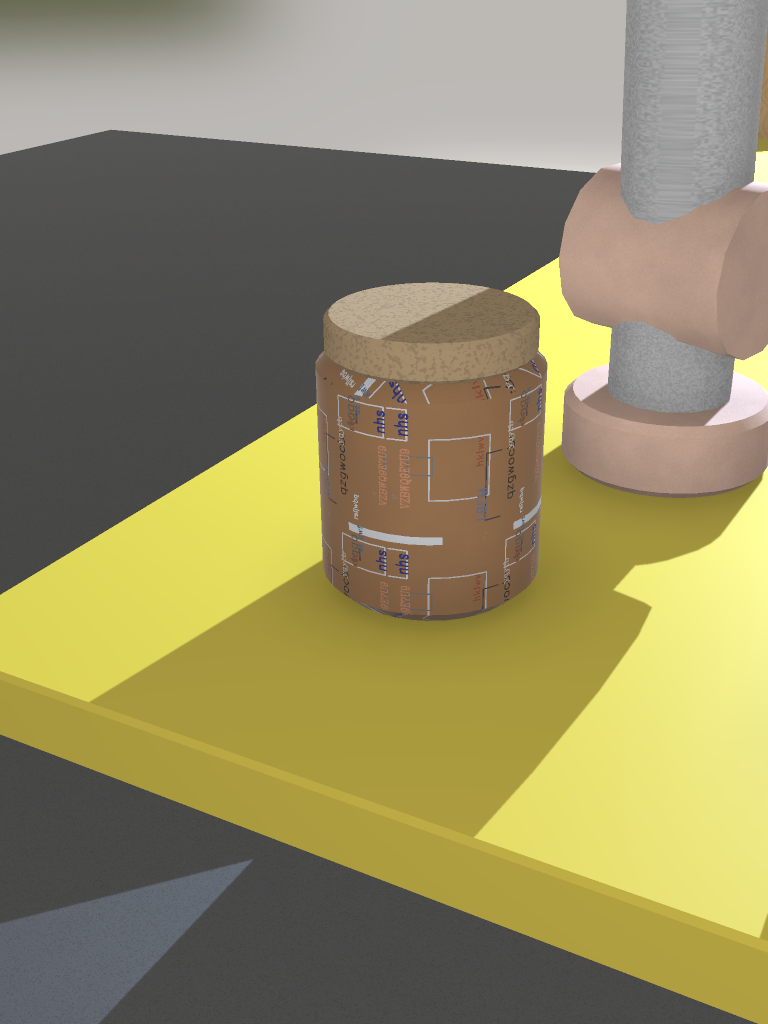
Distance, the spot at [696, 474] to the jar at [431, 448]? 17.4 cm
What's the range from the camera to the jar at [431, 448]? 44.1 cm
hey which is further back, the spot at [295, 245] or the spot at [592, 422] the spot at [295, 245]
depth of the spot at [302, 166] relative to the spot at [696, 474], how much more 480.9 cm
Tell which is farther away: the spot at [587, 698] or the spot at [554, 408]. the spot at [554, 408]
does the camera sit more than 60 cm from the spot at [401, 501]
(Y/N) N
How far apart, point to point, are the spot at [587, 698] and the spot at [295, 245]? 384.8 cm
